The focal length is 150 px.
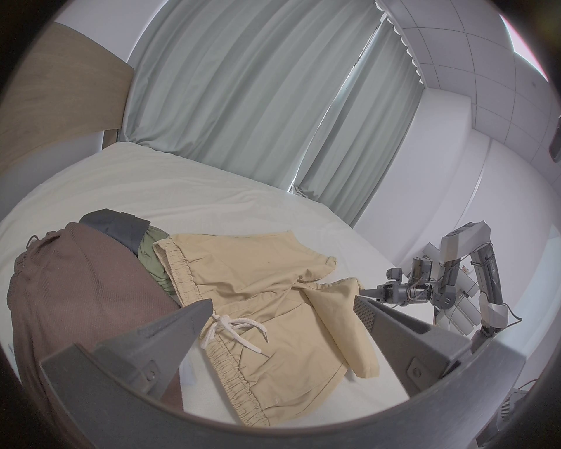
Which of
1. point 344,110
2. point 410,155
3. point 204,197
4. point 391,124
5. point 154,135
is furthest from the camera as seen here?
point 410,155

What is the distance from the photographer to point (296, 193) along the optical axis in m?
1.518

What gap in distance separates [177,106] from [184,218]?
880 mm

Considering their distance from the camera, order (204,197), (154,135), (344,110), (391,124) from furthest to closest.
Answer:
(391,124)
(344,110)
(154,135)
(204,197)

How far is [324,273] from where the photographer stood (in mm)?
418

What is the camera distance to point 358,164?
63.93 inches

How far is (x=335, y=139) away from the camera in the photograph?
127.9 centimetres

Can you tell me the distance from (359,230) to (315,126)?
65.57 inches

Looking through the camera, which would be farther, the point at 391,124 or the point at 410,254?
the point at 410,254

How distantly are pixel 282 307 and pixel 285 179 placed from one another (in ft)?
4.086

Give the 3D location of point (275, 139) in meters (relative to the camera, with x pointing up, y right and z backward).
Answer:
(0.681, -0.034, -1.116)

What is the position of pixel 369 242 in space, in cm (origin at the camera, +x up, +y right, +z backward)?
(-26.5, 135.2, -207.4)

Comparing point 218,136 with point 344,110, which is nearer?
point 218,136

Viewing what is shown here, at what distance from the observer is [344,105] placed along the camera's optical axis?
112.5 centimetres

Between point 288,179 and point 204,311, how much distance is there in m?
1.401

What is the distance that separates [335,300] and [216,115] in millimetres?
1216

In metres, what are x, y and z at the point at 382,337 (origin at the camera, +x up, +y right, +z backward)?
(-0.059, 0.054, -0.058)

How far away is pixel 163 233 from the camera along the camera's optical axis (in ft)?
0.877

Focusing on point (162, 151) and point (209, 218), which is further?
point (162, 151)

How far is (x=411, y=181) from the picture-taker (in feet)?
5.474

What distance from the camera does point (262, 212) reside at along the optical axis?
2.268 ft

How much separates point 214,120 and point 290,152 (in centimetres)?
66.1

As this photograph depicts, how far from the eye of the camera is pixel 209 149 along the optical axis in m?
0.955
